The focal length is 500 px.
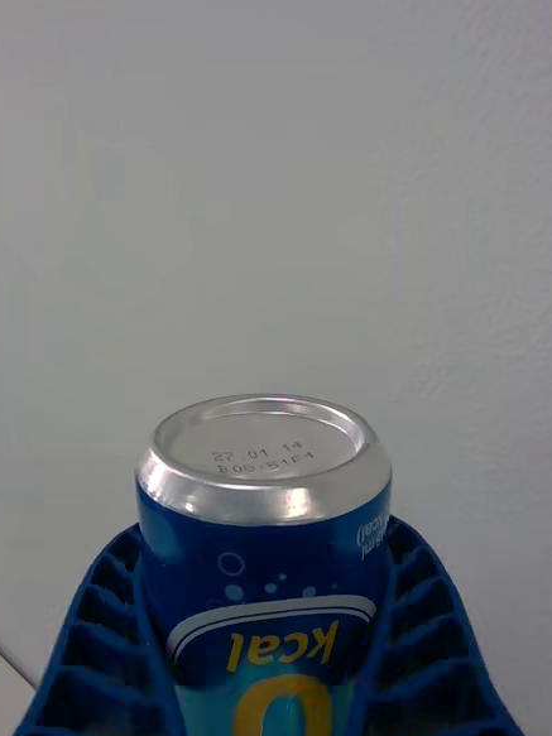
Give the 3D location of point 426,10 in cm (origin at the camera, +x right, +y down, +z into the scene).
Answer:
(5.7, -13.5, 18.7)

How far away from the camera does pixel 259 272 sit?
25.3 cm

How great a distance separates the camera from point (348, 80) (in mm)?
207

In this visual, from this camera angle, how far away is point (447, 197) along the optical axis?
198mm

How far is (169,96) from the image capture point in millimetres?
260

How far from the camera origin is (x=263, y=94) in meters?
0.230

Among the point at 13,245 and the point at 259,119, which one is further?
the point at 13,245

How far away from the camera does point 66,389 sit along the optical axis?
374 millimetres

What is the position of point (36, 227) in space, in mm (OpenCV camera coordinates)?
(-174, -101, 351)

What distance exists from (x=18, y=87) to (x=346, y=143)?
25.4 cm

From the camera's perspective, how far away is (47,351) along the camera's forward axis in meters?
0.377

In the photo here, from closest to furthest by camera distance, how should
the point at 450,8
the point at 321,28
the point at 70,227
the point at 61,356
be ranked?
the point at 450,8 → the point at 321,28 → the point at 70,227 → the point at 61,356

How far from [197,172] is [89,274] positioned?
0.116m

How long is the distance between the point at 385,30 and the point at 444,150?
5.3cm

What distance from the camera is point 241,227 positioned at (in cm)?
25.4

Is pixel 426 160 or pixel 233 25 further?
pixel 233 25

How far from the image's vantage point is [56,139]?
318 millimetres

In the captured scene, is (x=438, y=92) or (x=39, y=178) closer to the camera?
(x=438, y=92)

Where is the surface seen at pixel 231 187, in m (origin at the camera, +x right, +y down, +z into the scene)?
(-0.023, -0.092, 0.252)

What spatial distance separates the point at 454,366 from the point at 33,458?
0.367 meters

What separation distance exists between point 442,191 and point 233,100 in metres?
0.114

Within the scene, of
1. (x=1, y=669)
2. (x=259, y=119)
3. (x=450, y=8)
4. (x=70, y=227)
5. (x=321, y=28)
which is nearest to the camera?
(x=450, y=8)

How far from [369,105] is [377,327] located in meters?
0.094
